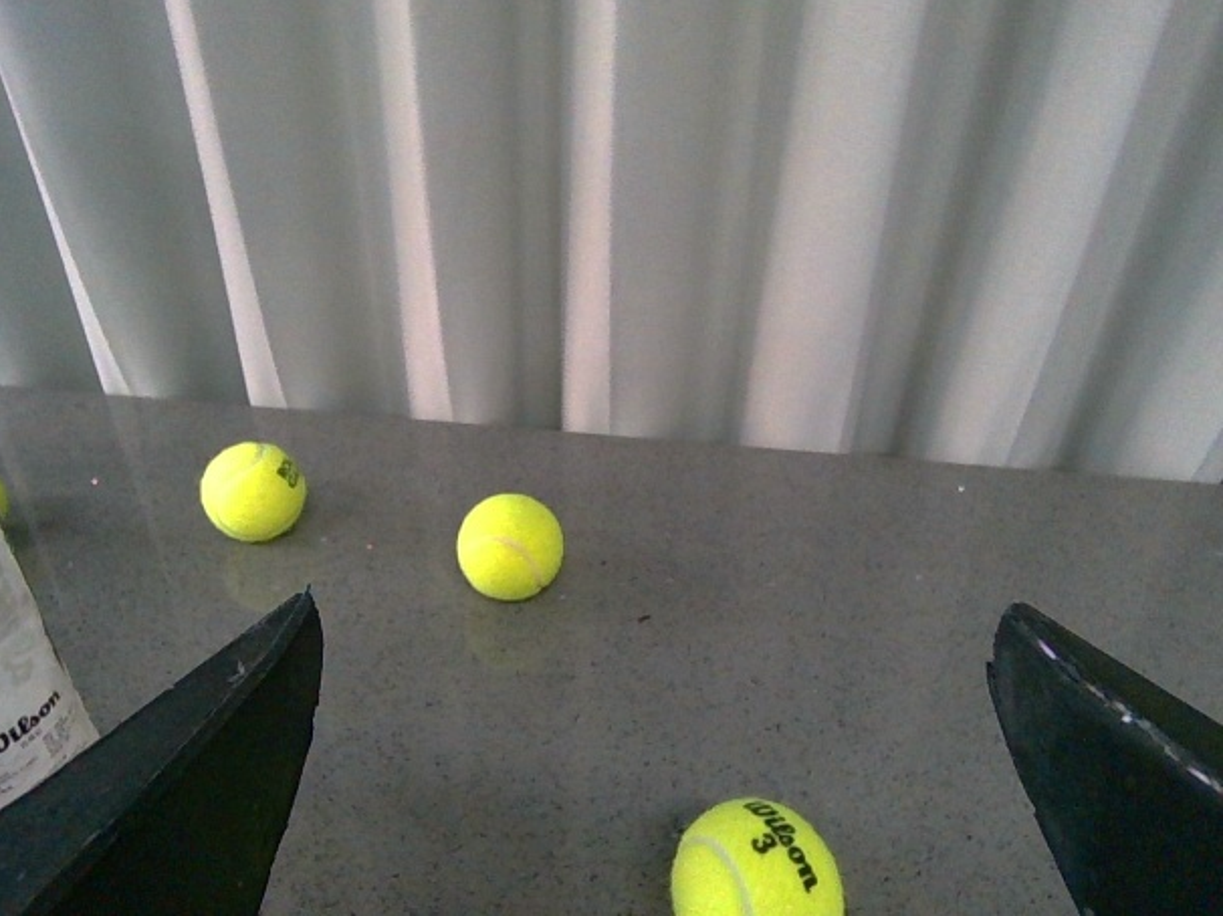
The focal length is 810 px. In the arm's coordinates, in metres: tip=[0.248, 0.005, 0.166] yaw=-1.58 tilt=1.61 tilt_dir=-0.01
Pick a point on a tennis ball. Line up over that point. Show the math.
Tennis ball: pixel (749, 856)
Spot straight below the gripper: below the picture
Offset right in the picture ≈ 0.052 m
Offset up in the picture ≈ 0.117 m
Picture right, in the arm's axes = (cos(yaw), sin(yaw)) = (cos(-1.58), sin(-1.58)) = (-0.009, -1.000)
Picture up, in the arm's axes = (-sin(yaw), cos(yaw)) = (1.000, -0.009)
Move = offset right × picture right + offset up × picture up = 0.052 × (-0.009, -1.000) + 0.117 × (1.000, -0.009) = (0.117, -0.053) m
Goal = tip + move = (0.248, 0.005) + (0.117, -0.053) = (0.365, -0.048) m
Distance to move = √(0.117² + (-0.053)²) = 0.128 m
Already lined up (within 0.02 m)? 0.128 ≥ 0.02, so no
